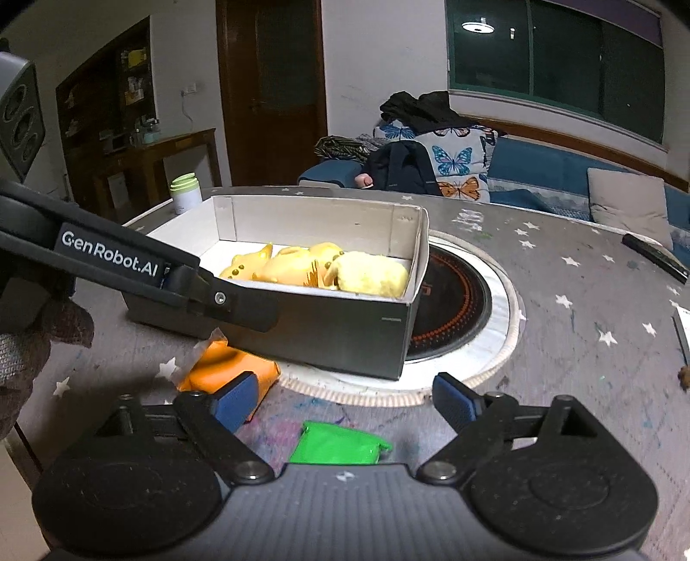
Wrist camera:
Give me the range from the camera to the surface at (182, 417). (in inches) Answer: 3.0in.
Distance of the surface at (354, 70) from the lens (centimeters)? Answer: 166.8cm.
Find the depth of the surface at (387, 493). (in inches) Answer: 2.0in.
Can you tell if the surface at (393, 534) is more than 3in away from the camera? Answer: No.
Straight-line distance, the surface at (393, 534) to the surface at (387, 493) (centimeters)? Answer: 1.0cm.
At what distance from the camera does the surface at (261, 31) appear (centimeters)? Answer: 178.2cm.
